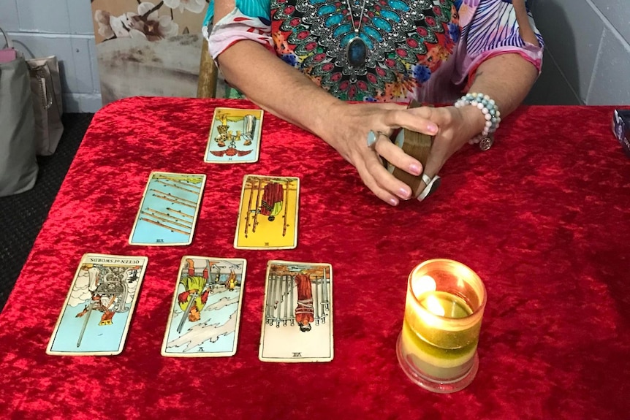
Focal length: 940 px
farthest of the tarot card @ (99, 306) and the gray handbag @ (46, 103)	the gray handbag
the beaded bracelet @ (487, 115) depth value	116.5 cm
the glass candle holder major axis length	12.3 cm
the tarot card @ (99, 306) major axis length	11.3 cm
